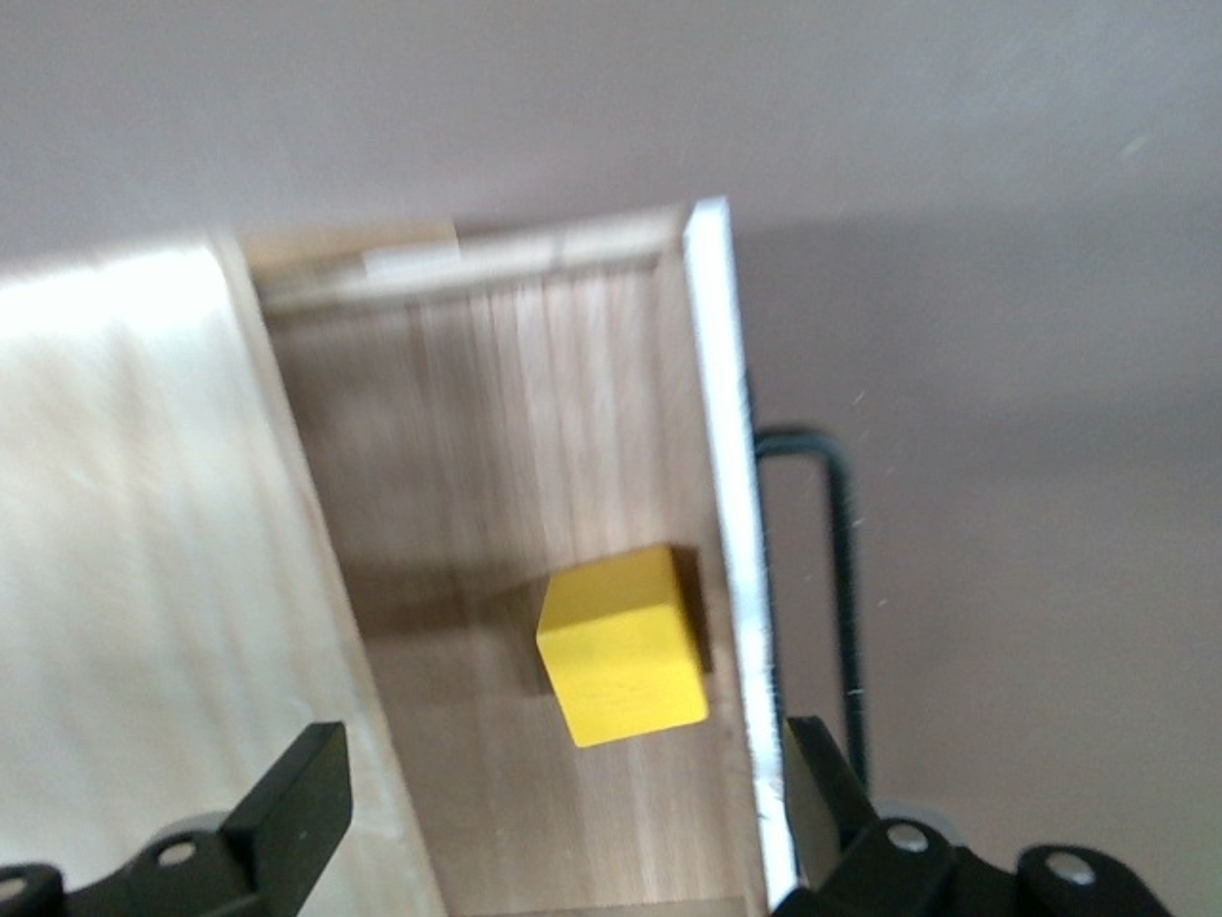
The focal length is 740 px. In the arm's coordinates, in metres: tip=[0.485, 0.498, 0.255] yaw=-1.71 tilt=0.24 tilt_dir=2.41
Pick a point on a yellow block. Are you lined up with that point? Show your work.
Yellow block: pixel (623, 646)
Spot straight below the gripper: (630, 511)
Offset right in the picture ≈ 0.003 m
Offset up in the picture ≈ -0.029 m
Picture right, in the arm's axes = (cos(yaw), sin(yaw)) = (cos(-1.71), sin(-1.71)) = (-0.139, -0.990)
Picture up, in the arm's axes = (-sin(yaw), cos(yaw)) = (0.990, -0.139)
Move = offset right × picture right + offset up × picture up = 0.003 × (-0.139, -0.990) + (-0.029) × (0.990, -0.139) = (-0.029, 0.001) m
Target = tip + move = (0.485, 0.498) + (-0.029, 0.001) = (0.456, 0.499) m
Distance to move = √((-0.029)² + 0.001²) = 0.029 m
Lined up (within 0.02 m)? 0.029 ≥ 0.02, so no
